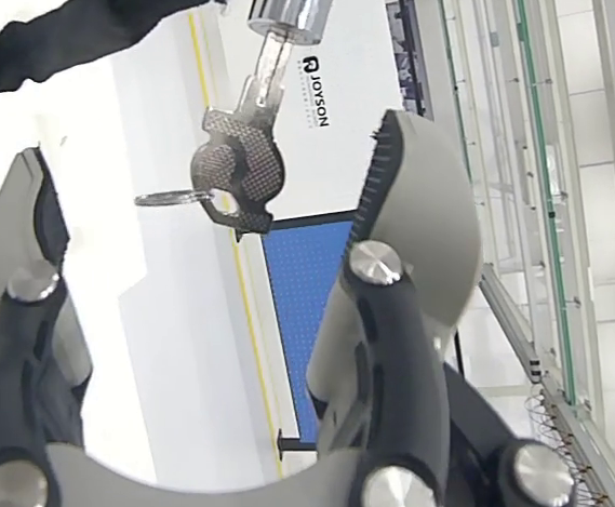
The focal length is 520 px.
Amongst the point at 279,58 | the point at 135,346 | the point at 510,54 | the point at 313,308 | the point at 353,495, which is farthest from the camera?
the point at 510,54

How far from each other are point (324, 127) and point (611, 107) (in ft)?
9.20

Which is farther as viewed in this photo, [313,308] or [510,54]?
[510,54]

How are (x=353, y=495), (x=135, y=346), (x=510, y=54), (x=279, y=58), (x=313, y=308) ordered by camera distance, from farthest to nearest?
(x=510, y=54) > (x=313, y=308) > (x=135, y=346) > (x=279, y=58) > (x=353, y=495)

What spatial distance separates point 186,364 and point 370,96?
1960 mm

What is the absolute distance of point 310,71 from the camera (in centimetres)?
319.9

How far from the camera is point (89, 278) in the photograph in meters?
0.43

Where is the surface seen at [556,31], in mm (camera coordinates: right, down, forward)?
(2036, -1788, 4236)

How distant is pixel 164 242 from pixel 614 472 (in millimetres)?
5071

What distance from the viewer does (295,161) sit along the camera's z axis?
10.867 ft

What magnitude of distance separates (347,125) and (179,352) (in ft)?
5.88

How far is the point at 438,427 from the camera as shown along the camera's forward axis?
75 millimetres

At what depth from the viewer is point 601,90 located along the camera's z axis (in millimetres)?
4498

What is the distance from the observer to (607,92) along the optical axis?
4.50 m

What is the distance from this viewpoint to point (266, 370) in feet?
11.27

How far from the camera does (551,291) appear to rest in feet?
16.50

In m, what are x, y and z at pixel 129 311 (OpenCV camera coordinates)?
(-0.612, 0.204, 1.748)

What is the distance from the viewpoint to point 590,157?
184.21 inches

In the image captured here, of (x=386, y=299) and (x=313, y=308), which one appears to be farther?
(x=313, y=308)

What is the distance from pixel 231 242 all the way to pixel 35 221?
9.746ft

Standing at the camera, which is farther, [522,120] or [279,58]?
[522,120]

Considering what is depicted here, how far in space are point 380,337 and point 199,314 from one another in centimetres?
239.7

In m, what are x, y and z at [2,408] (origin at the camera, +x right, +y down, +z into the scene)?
(-0.040, 0.021, 0.067)
